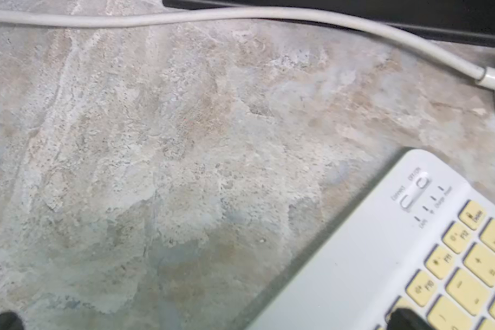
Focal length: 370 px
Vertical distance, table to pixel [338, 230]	0 centimetres
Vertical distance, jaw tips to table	7 centimetres
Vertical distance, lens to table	18 centimetres
